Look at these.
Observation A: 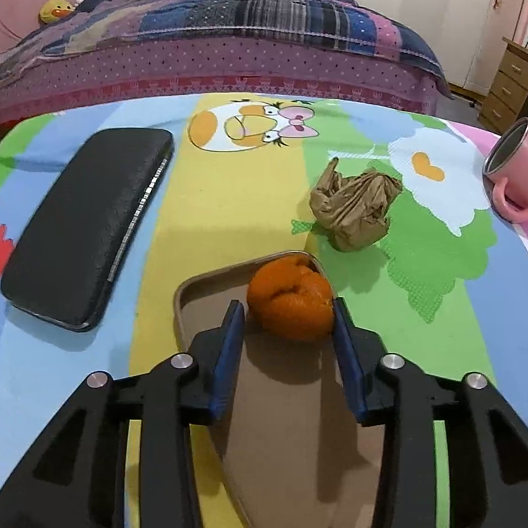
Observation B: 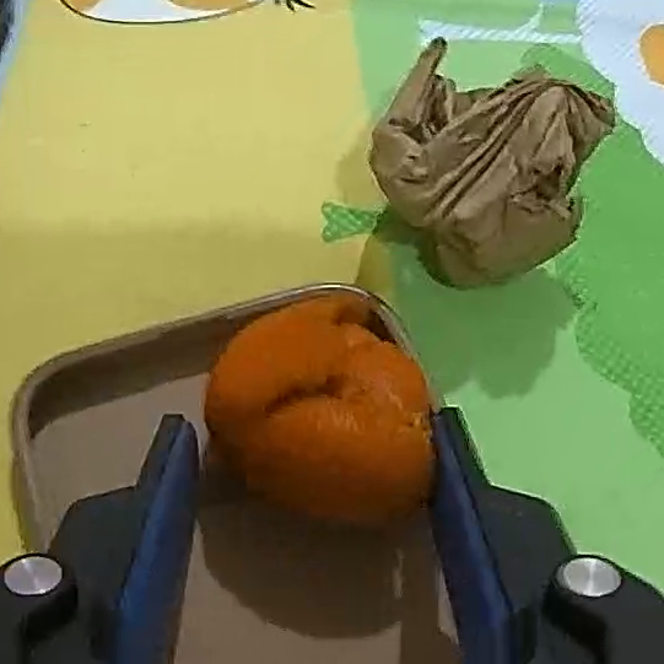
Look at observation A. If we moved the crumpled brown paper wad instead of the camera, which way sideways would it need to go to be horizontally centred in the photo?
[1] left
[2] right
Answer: 1
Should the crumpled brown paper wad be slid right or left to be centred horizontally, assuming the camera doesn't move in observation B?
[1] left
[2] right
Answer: 1
